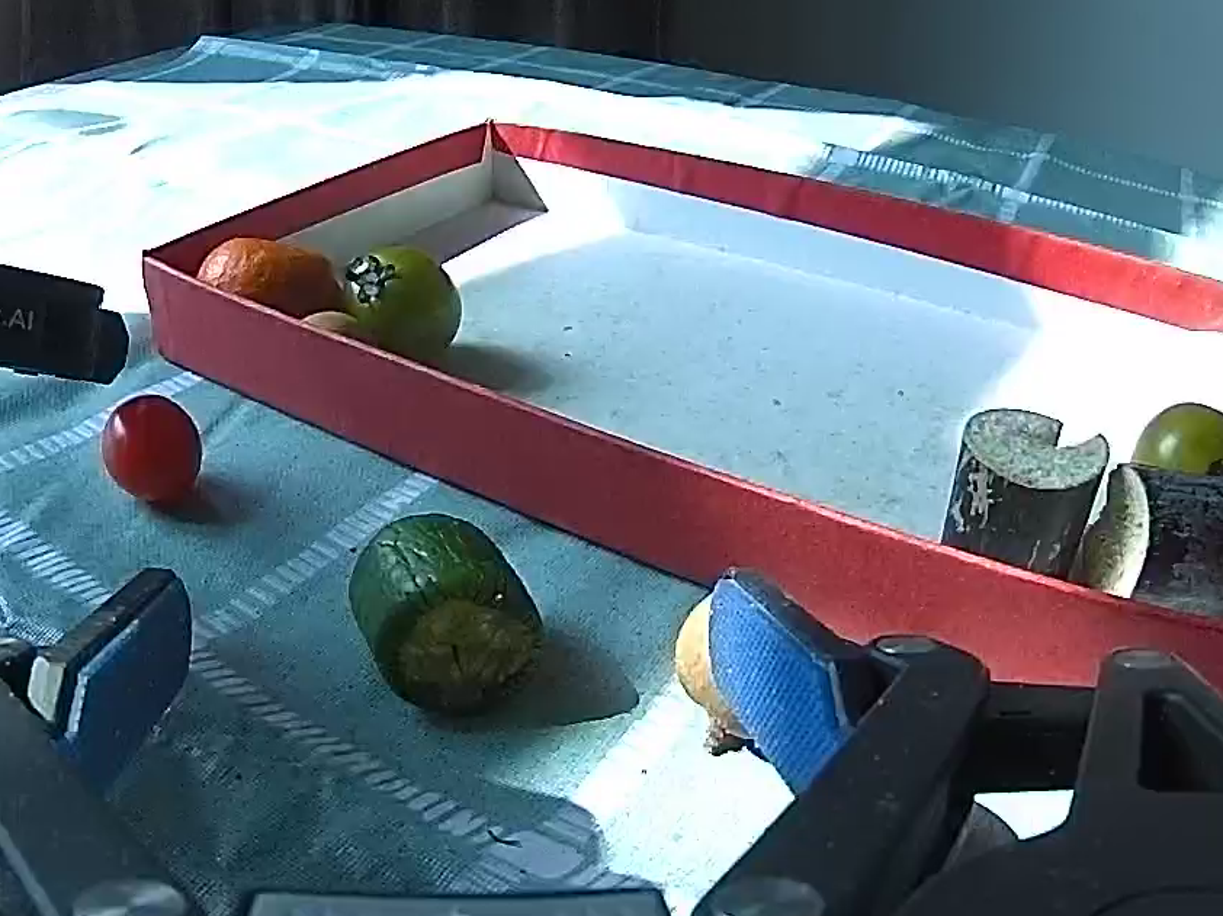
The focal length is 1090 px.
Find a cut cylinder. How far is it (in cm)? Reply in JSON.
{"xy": [1023, 498], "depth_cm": 20.8}
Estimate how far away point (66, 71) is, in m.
1.017
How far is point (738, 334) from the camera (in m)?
0.342
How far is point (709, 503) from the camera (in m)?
0.216
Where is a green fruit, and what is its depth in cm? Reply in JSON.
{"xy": [442, 608], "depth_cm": 19.4}
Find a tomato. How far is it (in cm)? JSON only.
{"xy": [151, 446], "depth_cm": 25.9}
